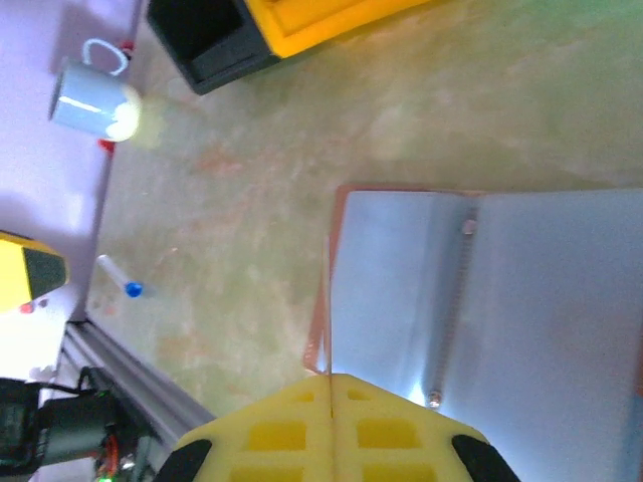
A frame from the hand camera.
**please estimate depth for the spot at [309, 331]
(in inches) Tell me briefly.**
From the lens, the spot at [309, 331] is about 8.9in away.

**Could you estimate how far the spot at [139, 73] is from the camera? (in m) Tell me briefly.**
Along the camera's viewing axis, the spot at [139, 73] is 0.577m out.

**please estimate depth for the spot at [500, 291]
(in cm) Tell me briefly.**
Seen from the camera, the spot at [500, 291] lies at a depth of 13.7cm.

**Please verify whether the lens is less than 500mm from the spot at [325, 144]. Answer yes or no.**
Yes.

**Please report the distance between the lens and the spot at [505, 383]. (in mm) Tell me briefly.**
The spot at [505, 383] appears at a camera distance of 132mm.

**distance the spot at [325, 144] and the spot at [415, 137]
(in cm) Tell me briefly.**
The spot at [415, 137] lies at a distance from the spot at [325, 144] of about 6.7cm.

